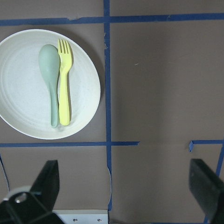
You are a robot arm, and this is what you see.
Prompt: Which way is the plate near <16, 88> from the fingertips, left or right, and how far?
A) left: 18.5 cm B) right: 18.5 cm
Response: A

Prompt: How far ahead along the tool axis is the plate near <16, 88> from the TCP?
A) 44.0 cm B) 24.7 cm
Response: B

